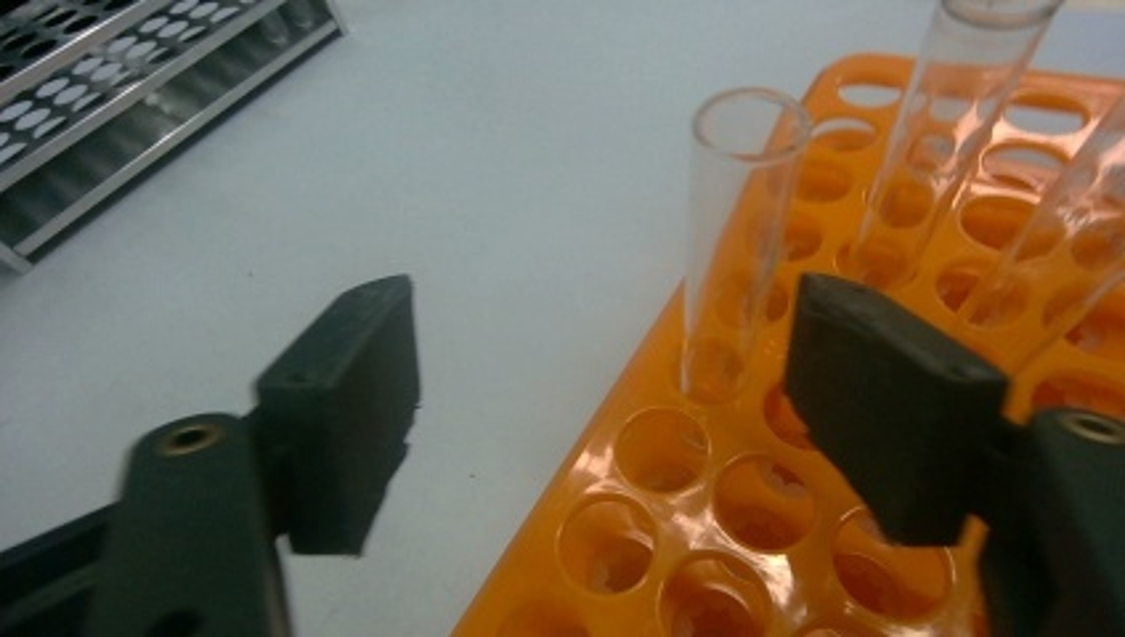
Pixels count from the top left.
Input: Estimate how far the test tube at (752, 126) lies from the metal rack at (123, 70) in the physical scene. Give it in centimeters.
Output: ~38cm
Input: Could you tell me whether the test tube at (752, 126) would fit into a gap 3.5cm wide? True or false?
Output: True
